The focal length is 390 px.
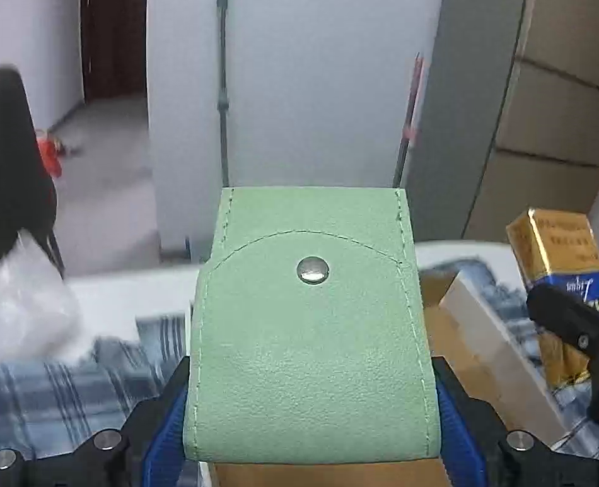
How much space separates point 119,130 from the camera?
279.4cm

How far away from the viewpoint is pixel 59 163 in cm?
207.4

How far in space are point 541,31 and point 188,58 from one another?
100.7 cm

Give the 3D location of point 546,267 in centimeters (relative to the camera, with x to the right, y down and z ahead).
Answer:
(11.2, 1.0, 15.0)

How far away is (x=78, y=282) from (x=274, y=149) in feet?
3.426

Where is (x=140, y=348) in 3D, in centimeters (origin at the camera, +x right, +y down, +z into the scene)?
(-12.8, 8.2, 28.3)

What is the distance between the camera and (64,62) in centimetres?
273.9

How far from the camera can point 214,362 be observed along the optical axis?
4.00 inches

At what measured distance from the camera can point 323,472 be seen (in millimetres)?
216

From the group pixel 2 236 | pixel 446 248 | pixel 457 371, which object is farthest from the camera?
pixel 2 236

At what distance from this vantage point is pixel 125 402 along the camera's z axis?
226mm

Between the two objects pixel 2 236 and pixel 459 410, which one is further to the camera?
pixel 2 236

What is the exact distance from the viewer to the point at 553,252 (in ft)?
0.505

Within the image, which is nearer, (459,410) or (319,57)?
(459,410)

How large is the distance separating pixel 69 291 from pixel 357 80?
3.793 feet

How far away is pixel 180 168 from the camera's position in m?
1.302

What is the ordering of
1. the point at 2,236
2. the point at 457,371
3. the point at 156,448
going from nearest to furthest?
the point at 156,448
the point at 457,371
the point at 2,236

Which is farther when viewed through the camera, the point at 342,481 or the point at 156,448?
the point at 342,481

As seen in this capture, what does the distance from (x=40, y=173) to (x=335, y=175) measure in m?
0.996

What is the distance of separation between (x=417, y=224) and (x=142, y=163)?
178.2 cm

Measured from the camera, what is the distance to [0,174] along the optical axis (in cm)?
69.9

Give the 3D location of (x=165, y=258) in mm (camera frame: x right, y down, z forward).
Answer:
(-547, 60, 1518)

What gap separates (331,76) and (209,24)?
43.2 centimetres
